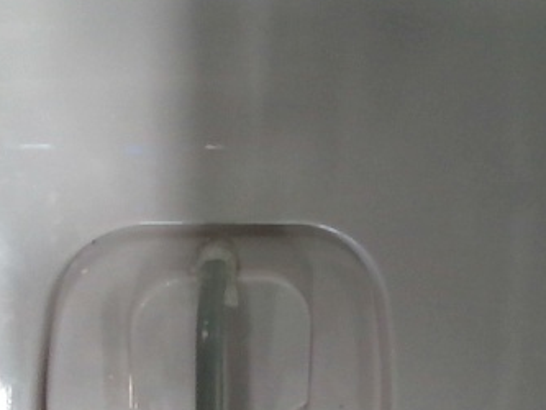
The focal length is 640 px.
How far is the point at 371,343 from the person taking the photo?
24.5 cm

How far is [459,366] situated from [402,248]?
2.24 inches

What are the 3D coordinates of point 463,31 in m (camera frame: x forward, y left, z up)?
(0.240, -0.070, 0.063)

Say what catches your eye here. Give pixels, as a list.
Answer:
- clear handle (209,353)

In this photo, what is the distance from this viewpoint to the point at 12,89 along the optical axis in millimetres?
207

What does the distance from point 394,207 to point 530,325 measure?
81mm

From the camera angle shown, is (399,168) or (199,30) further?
(399,168)

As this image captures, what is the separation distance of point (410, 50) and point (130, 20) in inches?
3.95

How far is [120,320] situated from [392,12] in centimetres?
14.6

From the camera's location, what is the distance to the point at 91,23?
0.209 metres

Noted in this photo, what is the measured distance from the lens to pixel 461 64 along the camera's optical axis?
242 millimetres

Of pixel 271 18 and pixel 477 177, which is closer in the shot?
pixel 271 18

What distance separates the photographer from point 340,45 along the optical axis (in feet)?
0.754

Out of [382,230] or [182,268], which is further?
[382,230]

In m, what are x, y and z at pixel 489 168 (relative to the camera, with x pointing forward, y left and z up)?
(0.250, -0.084, 0.014)

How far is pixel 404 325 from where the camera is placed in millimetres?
249

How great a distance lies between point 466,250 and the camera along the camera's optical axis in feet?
0.826

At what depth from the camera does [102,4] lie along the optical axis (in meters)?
0.208
